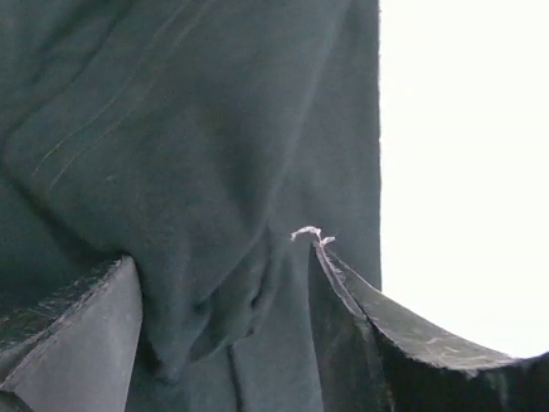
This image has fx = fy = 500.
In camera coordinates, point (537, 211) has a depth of 40 centimeters.
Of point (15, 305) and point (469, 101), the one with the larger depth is point (469, 101).
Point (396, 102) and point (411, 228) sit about 9 centimeters from each other.
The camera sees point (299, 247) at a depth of 24 centimeters.
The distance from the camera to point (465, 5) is 30 centimeters.
